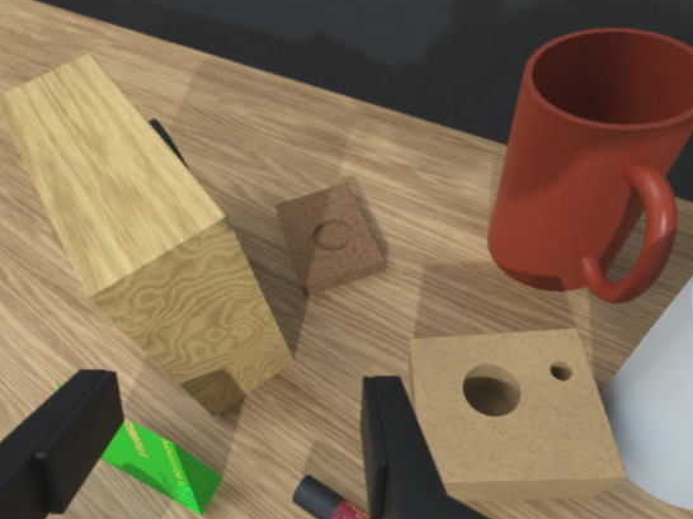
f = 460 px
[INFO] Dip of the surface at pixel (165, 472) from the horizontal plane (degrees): 72
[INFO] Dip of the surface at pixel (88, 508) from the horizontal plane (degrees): 0
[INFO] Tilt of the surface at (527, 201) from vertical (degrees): 0
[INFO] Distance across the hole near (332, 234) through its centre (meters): 0.026
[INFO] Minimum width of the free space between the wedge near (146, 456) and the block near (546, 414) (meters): 0.096
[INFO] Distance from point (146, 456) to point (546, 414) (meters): 0.171
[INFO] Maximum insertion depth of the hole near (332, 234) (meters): 0.004
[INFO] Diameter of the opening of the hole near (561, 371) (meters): 0.009
